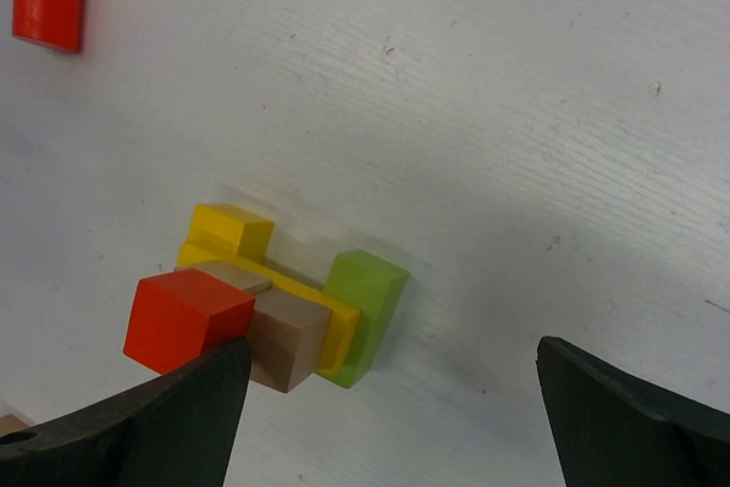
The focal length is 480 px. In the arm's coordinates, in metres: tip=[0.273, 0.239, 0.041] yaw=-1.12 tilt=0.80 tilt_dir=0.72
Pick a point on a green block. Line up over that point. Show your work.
Green block: pixel (364, 281)
Going straight down, the gripper lands at: (431, 308)
Gap right in the image ≈ -0.021 m
Gap up in the image ≈ 0.014 m
Image right, in the arm's axes = (cos(yaw), sin(yaw)) = (cos(-1.12), sin(-1.12)) = (0.436, -0.900)
Image up, in the arm's axes = (-sin(yaw), cos(yaw)) = (0.900, 0.436)
Move = gap right × image right + gap up × image up = -0.021 × (0.436, -0.900) + 0.014 × (0.900, 0.436) = (0.003, 0.025) m
New position = tip + move = (0.273, 0.239) + (0.003, 0.025) = (0.276, 0.264) m
Length of the move = √(0.003² + 0.025²) = 0.025 m
Lined up before the move (within 0.02 m)? 0.025 ≥ 0.02, so no
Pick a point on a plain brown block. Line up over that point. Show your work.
Plain brown block: pixel (288, 326)
Going straight down, the gripper lands at: (431, 308)
Gap right in the image ≈ -0.034 m
Gap up in the image ≈ 0.002 m
Image right, in the arm's axes = (cos(yaw), sin(yaw)) = (cos(-1.12), sin(-1.12)) = (0.436, -0.900)
Image up, in the arm's axes = (-sin(yaw), cos(yaw)) = (0.900, 0.436)
Move = gap right × image right + gap up × image up = -0.034 × (0.436, -0.900) + 0.002 × (0.900, 0.436) = (-0.013, 0.031) m
New position = tip + move = (0.273, 0.239) + (-0.013, 0.031) = (0.260, 0.270) m
Length of the move = √((-0.013)² + 0.031²) = 0.034 m
Lined up before the move (within 0.02 m)? 0.034 ≥ 0.02, so no
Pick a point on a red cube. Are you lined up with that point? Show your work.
Red cube: pixel (188, 311)
Going straight down, the gripper lands at: (431, 308)
Gap right in the image ≈ -0.055 m
Gap up in the image ≈ 0.010 m
Image right, in the arm's axes = (cos(yaw), sin(yaw)) = (cos(-1.12), sin(-1.12)) = (0.436, -0.900)
Image up, in the arm's axes = (-sin(yaw), cos(yaw)) = (0.900, 0.436)
Move = gap right × image right + gap up × image up = -0.055 × (0.436, -0.900) + 0.010 × (0.900, 0.436) = (-0.015, 0.054) m
New position = tip + move = (0.273, 0.239) + (-0.015, 0.054) = (0.258, 0.293) m
Length of the move = √((-0.015)² + 0.054²) = 0.056 m
Lined up (within 0.02 m)? 0.056 ≥ 0.02, so no
